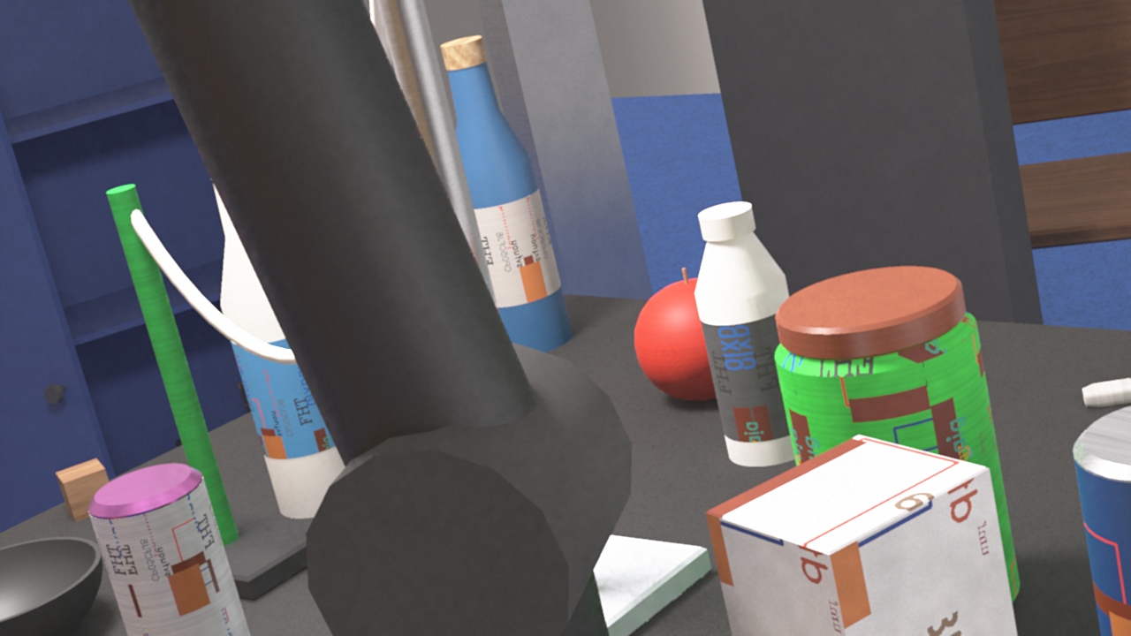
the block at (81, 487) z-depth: 1.22 meters.
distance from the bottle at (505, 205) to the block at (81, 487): 0.35 meters.
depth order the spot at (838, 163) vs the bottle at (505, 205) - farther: The spot at (838, 163).
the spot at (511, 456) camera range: 0.62 meters.
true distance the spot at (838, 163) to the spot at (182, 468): 1.88 meters.
